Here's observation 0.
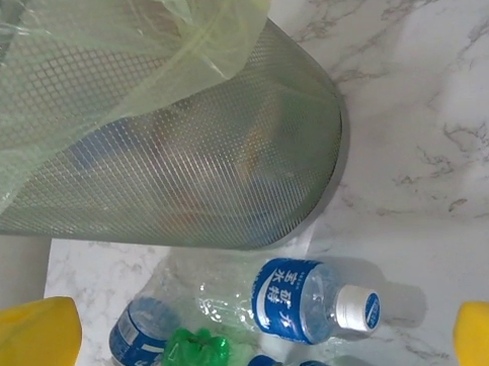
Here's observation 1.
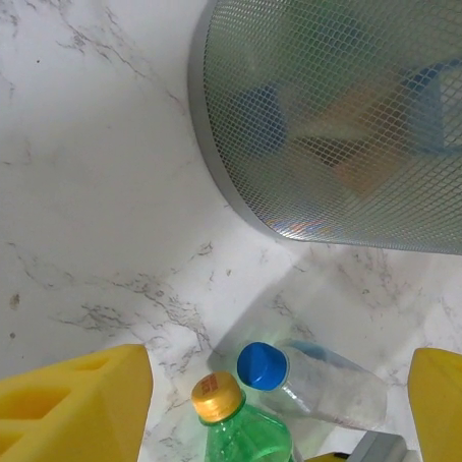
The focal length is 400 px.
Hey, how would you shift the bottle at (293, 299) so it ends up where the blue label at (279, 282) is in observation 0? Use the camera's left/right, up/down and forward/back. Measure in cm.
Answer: Left: 0.9 cm, up: 0.8 cm and forward: 1.4 cm.
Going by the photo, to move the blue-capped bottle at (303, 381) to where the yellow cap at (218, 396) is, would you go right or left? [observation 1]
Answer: Left.
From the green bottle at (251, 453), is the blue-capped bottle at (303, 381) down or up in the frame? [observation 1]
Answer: Up.
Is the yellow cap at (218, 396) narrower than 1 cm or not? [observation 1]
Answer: Nope.
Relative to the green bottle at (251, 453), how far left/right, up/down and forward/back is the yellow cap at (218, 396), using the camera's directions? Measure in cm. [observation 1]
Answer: Left: 2.0 cm, up: 3.8 cm and back: 0.5 cm.
